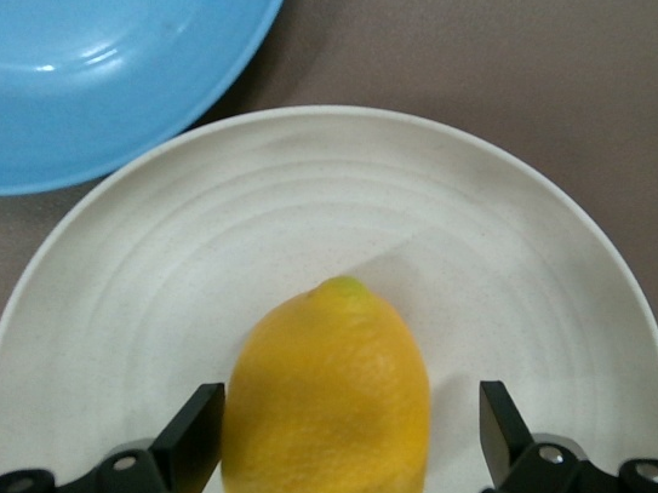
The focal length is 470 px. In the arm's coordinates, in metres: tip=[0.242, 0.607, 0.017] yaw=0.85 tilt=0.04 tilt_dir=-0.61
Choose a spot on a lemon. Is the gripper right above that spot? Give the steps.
Lemon: pixel (325, 429)
Where the gripper would land: (352, 392)
Error right in the picture ≈ -0.005 m
Error up in the picture ≈ 0.010 m, ignoring height (the point only appears below the landing spot because of the viewpoint)
Picture right, in the arm's axes = (cos(yaw), sin(yaw)) = (cos(0.85), sin(0.85)) = (0.660, 0.751)
Picture up, in the arm's axes = (-sin(yaw), cos(yaw)) = (-0.751, 0.660)
Move = error right × picture right + error up × picture up = -0.005 × (0.660, 0.751) + 0.010 × (-0.751, 0.660) = (-0.011, 0.003) m
Target = tip + move = (0.242, 0.607) + (-0.011, 0.003) = (0.231, 0.610) m
Length of the move = √((-0.011)² + 0.003²) = 0.011 m
Lined up (within 0.02 m)? 0.011 < 0.02, so yes
